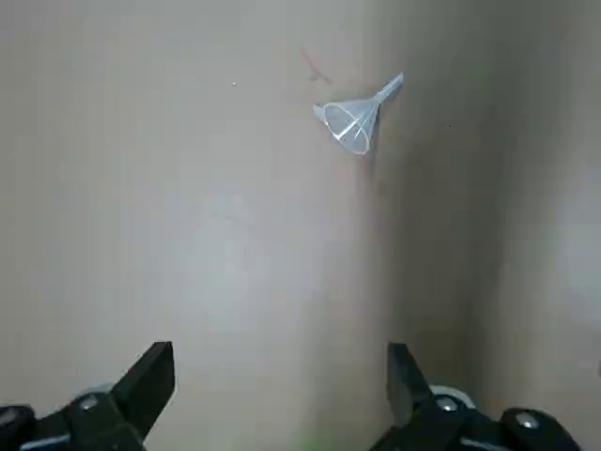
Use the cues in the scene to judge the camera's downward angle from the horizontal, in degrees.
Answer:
80
